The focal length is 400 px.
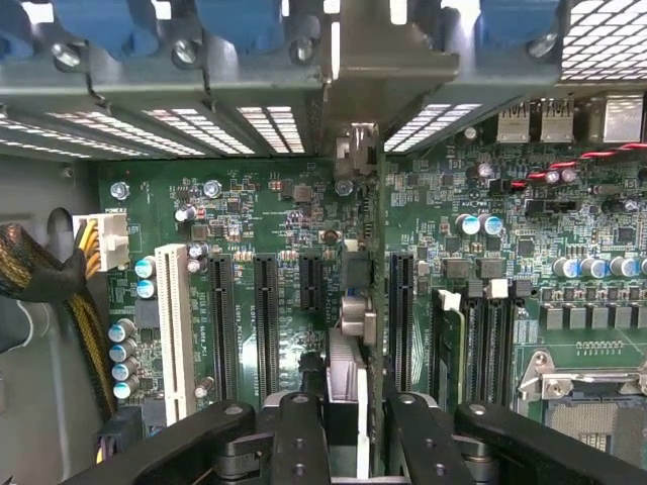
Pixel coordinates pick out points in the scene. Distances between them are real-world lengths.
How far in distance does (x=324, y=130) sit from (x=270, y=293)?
0.089 metres

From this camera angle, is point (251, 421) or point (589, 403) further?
point (589, 403)

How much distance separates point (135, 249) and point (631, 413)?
247 millimetres

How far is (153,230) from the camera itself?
0.180 m

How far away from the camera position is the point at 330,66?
2.75 inches

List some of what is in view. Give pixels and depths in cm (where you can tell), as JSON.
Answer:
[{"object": "gpu", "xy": [349, 333]}, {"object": "motherboard", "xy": [272, 212], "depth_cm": 18.0}]

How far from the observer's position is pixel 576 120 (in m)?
0.162

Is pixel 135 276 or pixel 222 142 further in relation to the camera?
pixel 135 276

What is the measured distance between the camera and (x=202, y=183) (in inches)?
7.02

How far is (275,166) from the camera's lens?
17.8cm

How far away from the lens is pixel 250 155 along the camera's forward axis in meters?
0.170

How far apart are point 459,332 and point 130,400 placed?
154 mm

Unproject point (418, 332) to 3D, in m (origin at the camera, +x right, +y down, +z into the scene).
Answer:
(0.045, 0.040, 0.186)

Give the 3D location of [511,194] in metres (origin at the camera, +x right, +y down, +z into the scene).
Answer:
(0.085, -0.024, 0.178)

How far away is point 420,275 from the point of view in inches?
7.16

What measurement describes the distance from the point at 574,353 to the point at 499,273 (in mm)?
56

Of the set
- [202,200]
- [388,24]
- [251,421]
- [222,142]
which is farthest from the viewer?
[202,200]

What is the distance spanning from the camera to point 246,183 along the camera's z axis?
0.585 ft
